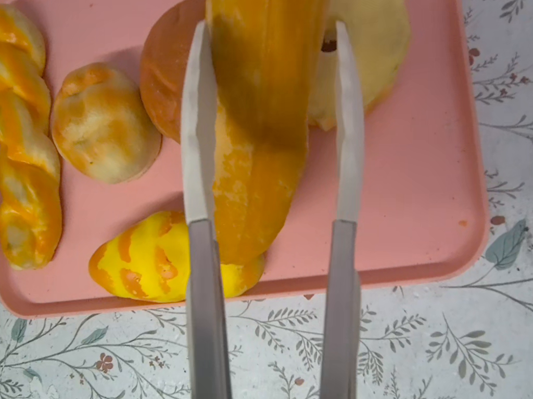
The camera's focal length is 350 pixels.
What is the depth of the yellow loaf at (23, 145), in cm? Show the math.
Actual span ≈ 19.9 cm
Endpoints: (8, 5), (36, 268)
Span in the image = √((36 - 8)² + (268 - 5)²) = 264 px
Distance = focal length · actual span / span in the image = 350 · 19.9 / 264 = 26.4 cm
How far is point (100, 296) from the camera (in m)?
0.285
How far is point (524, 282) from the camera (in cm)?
21.9
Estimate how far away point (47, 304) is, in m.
0.294
